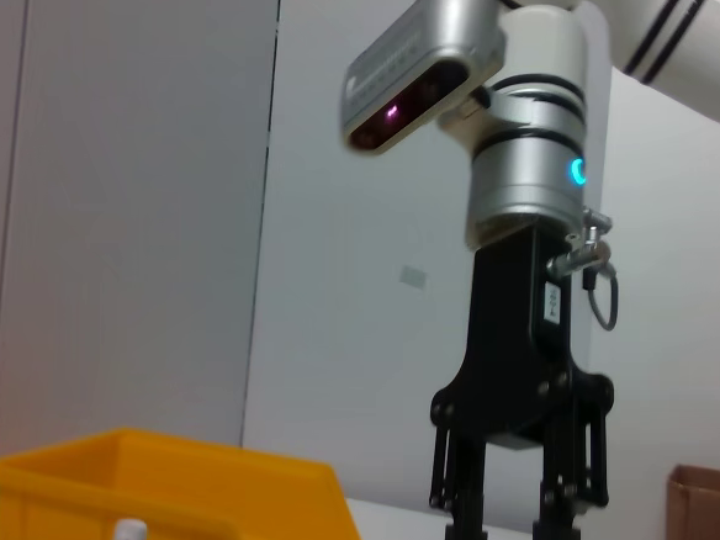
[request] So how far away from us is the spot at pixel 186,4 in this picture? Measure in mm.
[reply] 762
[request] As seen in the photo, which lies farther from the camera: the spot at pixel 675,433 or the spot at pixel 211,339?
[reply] spot at pixel 675,433
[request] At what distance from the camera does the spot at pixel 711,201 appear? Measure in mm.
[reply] 2500
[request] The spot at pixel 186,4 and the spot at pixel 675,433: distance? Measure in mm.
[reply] 2307
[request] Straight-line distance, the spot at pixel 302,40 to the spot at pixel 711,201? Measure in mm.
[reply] 1989
